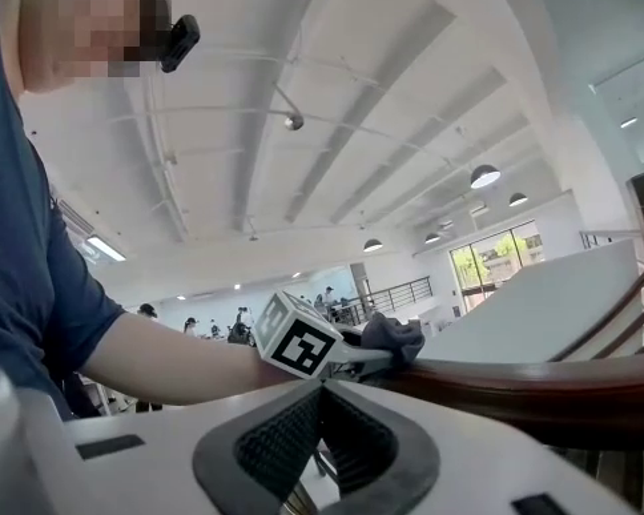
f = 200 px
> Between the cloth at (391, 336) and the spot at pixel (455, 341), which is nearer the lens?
cloth at (391, 336)
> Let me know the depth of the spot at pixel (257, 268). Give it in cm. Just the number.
506.3
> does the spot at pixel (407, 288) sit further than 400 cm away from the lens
Yes.
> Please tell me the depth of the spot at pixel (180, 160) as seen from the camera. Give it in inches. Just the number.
103.6
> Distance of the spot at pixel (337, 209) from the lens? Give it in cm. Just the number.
580.3
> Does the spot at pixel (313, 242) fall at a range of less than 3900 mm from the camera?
No.
